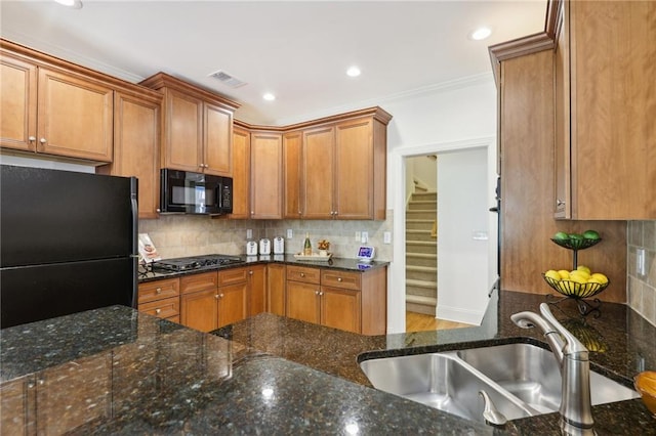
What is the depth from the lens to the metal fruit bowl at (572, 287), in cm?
165.3
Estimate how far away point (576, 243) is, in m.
1.714
